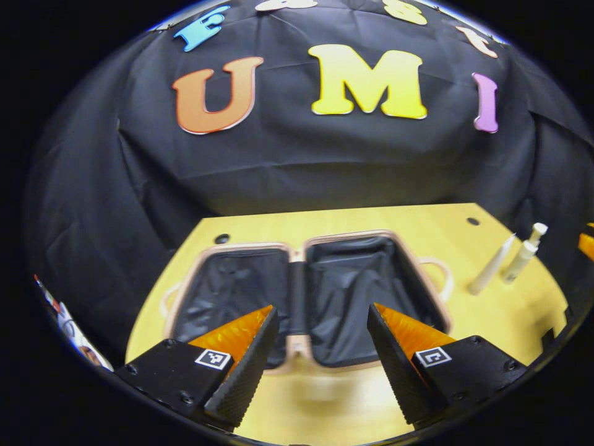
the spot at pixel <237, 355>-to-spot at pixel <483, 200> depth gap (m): 0.46
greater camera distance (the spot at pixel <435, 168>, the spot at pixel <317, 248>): spot at pixel <435, 168>
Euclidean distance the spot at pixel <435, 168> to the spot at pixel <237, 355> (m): 0.70
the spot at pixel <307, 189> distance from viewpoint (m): 0.58
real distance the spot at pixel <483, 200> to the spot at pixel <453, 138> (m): 0.36
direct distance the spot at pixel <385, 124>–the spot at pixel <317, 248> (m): 0.43
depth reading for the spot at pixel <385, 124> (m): 0.45
